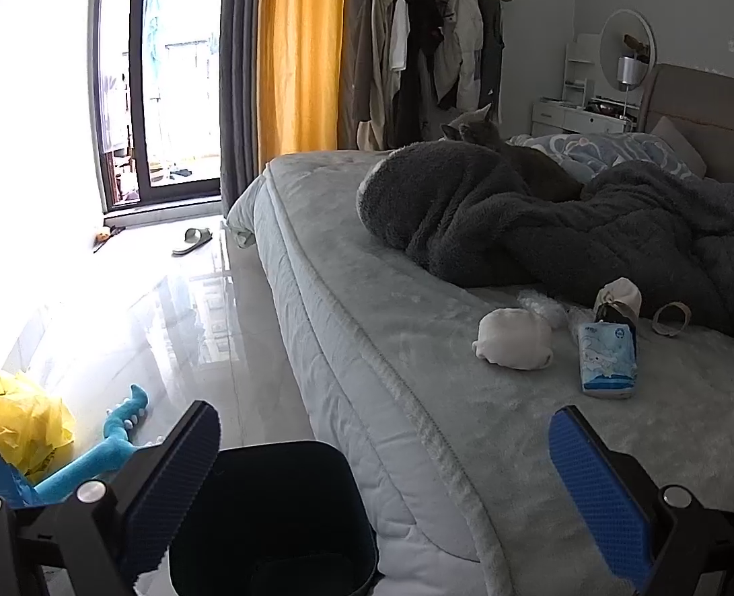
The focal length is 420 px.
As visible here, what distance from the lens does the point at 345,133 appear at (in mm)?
2020

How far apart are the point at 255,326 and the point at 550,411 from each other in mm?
1036

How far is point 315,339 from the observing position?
21.93 inches

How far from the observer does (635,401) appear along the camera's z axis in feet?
1.049

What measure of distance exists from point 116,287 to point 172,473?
1632 mm

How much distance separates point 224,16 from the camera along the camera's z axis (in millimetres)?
1521

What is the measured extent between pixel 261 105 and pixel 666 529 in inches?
81.73

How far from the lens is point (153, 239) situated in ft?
6.026

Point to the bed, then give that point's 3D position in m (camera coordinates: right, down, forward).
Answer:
(453, 403), at (0.072, 0.090, 0.338)

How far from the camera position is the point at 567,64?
228.4 centimetres

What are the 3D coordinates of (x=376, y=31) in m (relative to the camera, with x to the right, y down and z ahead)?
(0.033, -1.222, 1.617)

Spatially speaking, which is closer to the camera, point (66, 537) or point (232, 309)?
point (66, 537)

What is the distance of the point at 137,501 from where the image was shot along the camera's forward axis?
2.68 inches

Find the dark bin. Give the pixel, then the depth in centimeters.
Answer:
(278,531), 56.6 centimeters

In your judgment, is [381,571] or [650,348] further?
[650,348]

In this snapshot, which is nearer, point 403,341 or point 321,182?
point 403,341

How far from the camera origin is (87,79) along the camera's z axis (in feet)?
5.274

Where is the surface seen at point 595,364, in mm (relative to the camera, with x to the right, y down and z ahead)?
(210, 62, 338)

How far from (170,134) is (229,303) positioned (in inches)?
55.00
